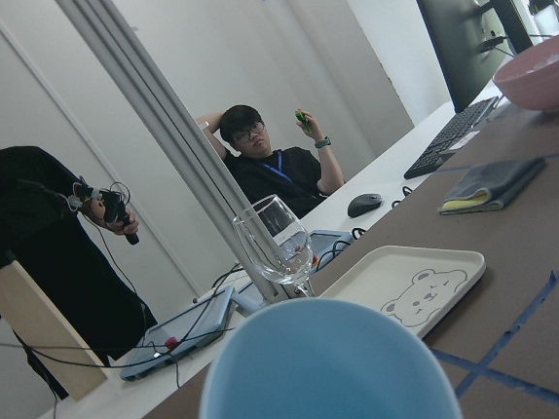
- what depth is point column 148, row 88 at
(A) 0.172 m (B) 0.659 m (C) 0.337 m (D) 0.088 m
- B
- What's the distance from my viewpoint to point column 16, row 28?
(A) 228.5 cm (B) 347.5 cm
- A
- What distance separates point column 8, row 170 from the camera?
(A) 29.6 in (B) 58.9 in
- B
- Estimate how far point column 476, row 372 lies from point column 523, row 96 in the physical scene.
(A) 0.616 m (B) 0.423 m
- A
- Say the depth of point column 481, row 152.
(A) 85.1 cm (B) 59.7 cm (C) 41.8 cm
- A
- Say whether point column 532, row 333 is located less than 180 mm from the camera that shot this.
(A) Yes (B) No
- B
